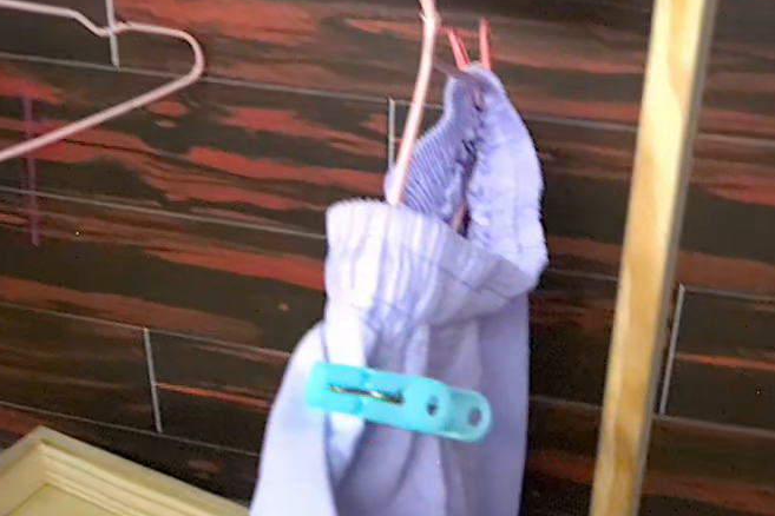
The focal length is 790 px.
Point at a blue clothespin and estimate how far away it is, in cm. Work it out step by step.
Position in the image: (394, 399)
Edge pixels: (306, 380), (491, 419)
Size in pixels = sqrt((491 - 306)^2 + (419 - 380)^2) = 189 px
Real size ≈ 5.3 cm
Distance from the camera = focal length * real size / size in pixels = 790 * 5.3 / 189 = 22.2 cm
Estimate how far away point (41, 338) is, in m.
0.751
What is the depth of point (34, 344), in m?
0.757
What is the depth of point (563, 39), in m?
0.546
